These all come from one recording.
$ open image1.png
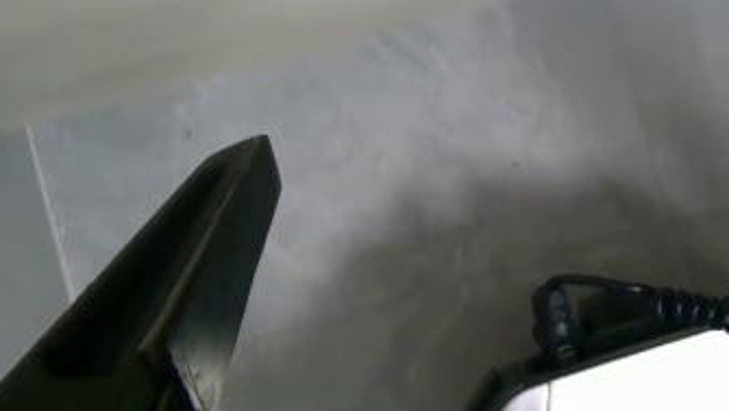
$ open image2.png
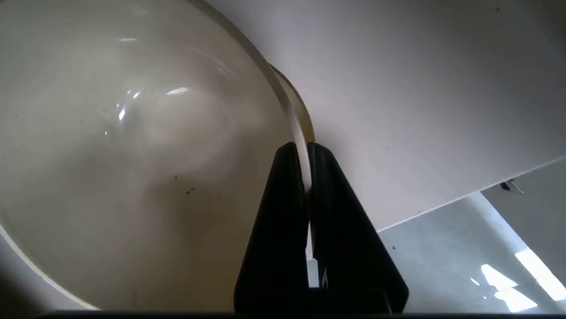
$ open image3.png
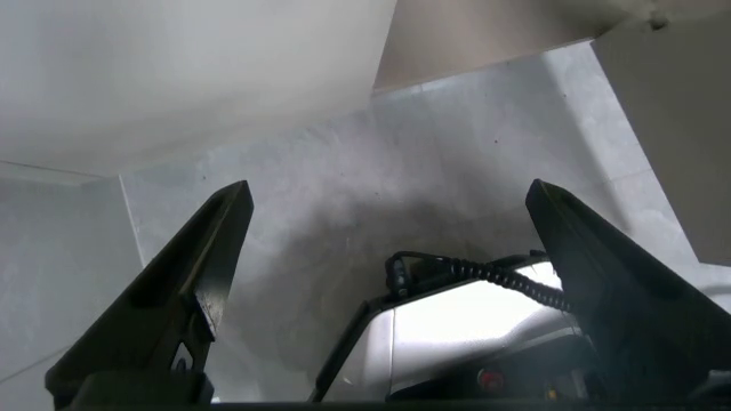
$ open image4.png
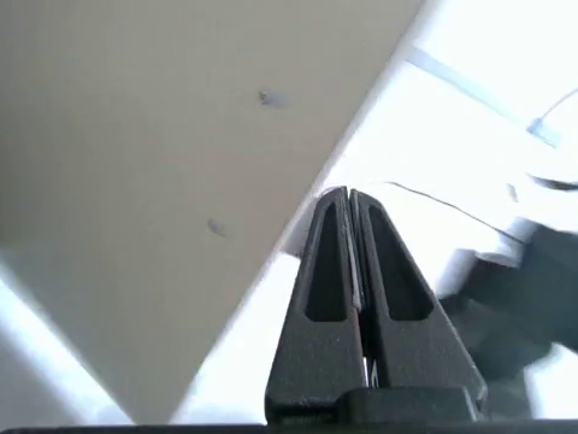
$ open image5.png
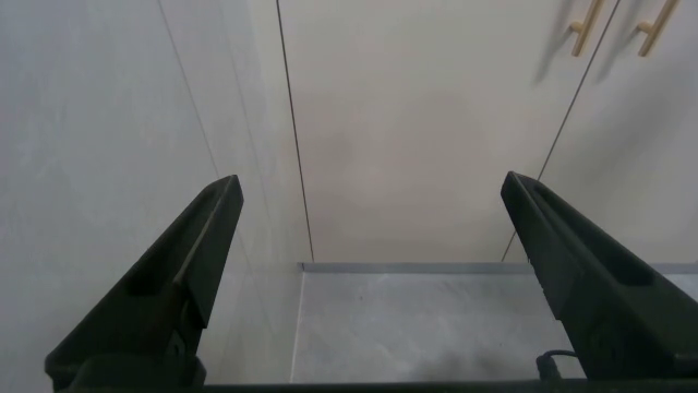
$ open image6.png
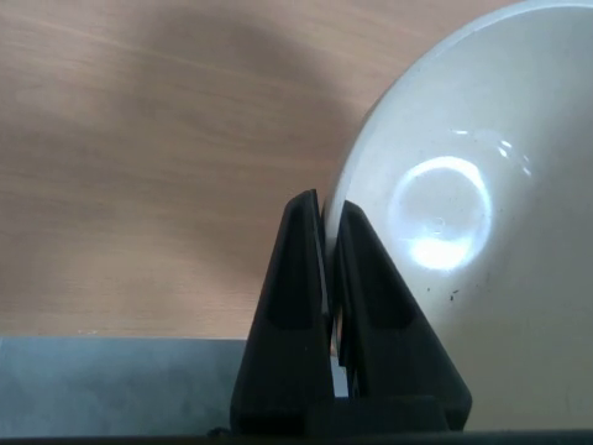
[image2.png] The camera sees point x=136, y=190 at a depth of 17.6 cm.
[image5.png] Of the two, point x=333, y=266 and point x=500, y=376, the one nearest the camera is point x=500, y=376.
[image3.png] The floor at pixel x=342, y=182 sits 66.7 cm from the camera.
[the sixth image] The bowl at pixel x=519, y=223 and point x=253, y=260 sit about 12.1 cm from each other.
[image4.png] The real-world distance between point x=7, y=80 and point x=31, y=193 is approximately 15.8 cm.
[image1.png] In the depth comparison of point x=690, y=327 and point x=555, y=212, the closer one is point x=690, y=327.
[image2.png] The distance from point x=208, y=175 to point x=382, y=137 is 11.1 cm.
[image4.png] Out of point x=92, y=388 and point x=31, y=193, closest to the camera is point x=31, y=193.
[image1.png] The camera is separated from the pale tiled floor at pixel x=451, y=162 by 66.5 cm.
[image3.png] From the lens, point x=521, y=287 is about 43.8 cm away.
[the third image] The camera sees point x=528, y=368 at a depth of 45.2 cm.
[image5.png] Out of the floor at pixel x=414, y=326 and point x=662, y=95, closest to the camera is point x=662, y=95.
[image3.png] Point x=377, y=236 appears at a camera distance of 67.1 cm.
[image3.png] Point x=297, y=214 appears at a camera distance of 66.1 cm.
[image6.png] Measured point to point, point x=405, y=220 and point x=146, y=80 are 13.9 cm apart.
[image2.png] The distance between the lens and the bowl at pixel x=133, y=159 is 17.6 cm.
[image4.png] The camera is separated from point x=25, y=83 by 40.0 cm.
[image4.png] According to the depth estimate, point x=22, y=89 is 40.5 cm from the camera.
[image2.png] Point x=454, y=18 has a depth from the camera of 17.3 cm.
